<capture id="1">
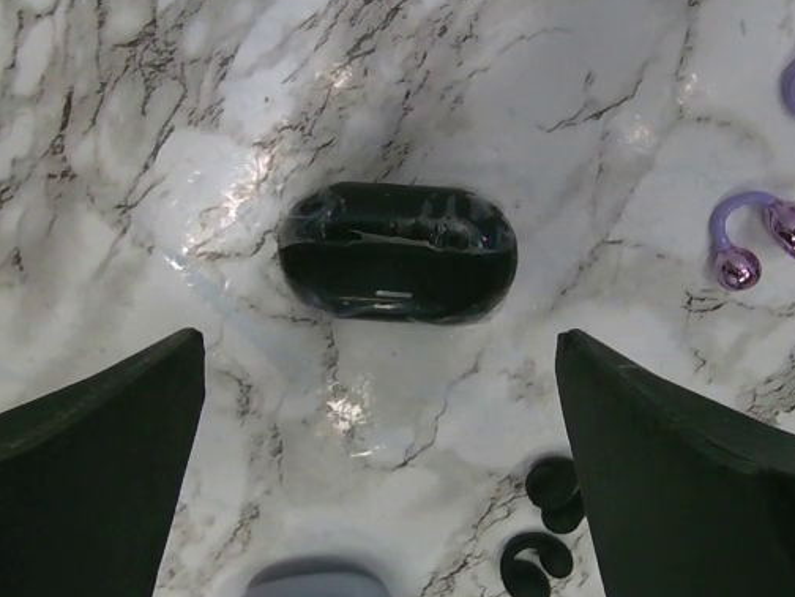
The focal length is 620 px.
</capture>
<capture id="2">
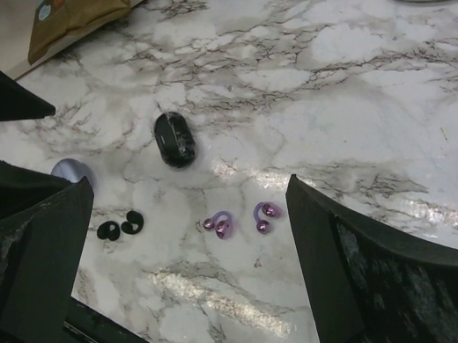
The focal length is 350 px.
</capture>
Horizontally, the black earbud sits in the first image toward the right.
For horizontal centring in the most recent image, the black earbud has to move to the right.
